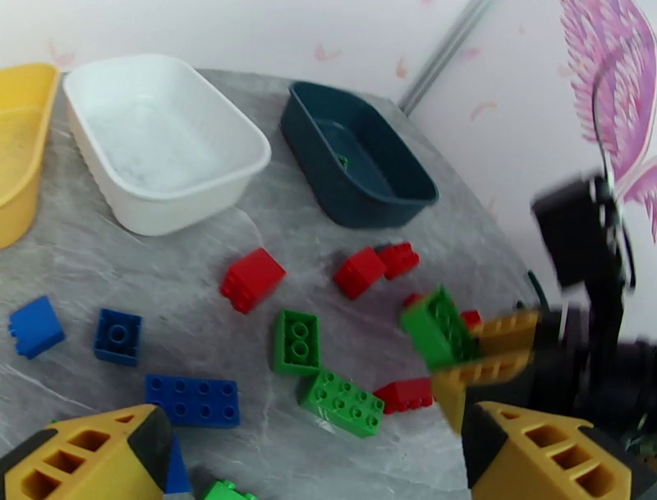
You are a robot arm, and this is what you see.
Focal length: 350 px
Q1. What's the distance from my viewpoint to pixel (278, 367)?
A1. Pixel (278, 367) sits about 24.8 cm away.

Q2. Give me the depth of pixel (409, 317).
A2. That's 18.9 cm.

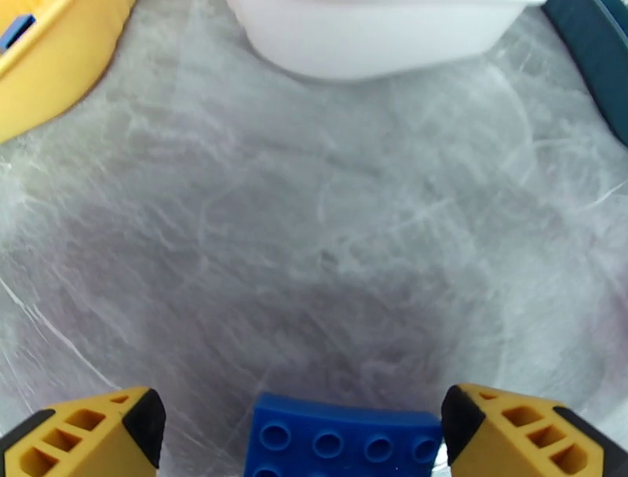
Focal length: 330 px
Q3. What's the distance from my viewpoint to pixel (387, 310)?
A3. Pixel (387, 310) sits about 11.4 cm away.

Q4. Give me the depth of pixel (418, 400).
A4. That's 10.8 cm.

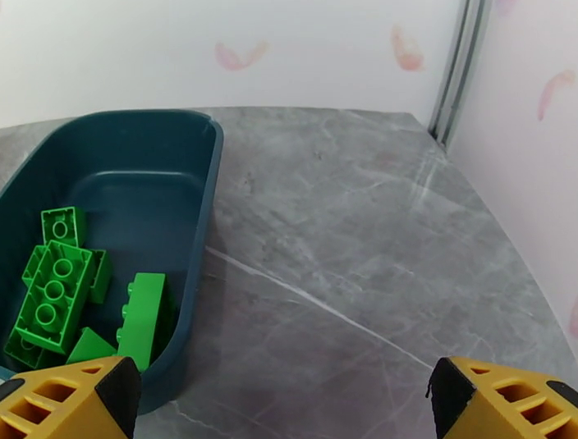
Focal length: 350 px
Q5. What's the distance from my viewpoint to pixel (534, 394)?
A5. Pixel (534, 394) sits about 6.0 cm away.

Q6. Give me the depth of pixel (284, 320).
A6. That's 21.6 cm.

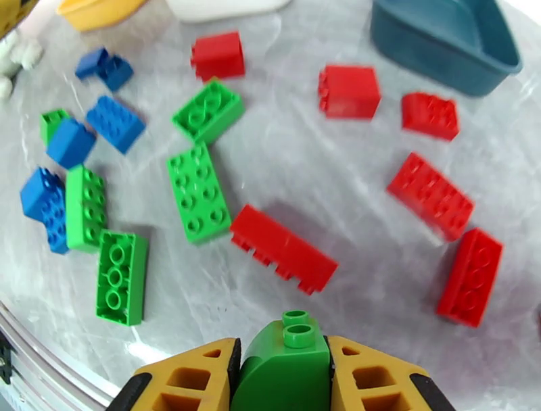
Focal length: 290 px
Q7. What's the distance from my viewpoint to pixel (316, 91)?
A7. Pixel (316, 91) sits about 22.2 cm away.

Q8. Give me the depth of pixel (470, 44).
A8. That's 23.2 cm.

